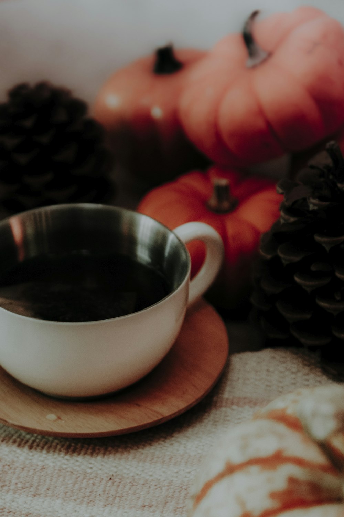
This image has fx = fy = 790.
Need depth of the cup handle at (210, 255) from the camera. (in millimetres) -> 401 mm
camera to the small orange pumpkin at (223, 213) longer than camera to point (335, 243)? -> yep
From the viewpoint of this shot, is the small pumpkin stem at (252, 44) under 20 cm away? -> nope
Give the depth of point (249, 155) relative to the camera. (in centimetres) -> 45.0 cm
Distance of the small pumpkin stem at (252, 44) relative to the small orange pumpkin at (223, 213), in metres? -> 0.097 m
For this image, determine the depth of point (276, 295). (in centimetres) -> 39.9 cm
